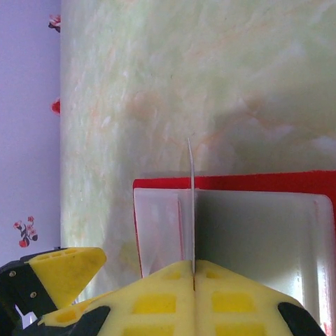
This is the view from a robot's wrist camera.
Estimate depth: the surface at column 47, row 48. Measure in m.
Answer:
The camera is separated from the surface at column 47, row 48 by 0.591 m.
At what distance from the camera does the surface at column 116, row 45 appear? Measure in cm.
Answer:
In camera coordinates, the surface at column 116, row 45 has a depth of 25.2 cm.
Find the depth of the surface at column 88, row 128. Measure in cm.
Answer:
From the lens, the surface at column 88, row 128 is about 34.2 cm away.
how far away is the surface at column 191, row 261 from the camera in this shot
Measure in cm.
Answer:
In camera coordinates, the surface at column 191, row 261 has a depth of 8.8 cm.
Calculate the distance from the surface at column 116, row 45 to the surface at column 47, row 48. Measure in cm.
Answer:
Between the surface at column 116, row 45 and the surface at column 47, row 48, the distance is 42.2 cm.
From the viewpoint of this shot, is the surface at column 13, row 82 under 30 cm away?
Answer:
no
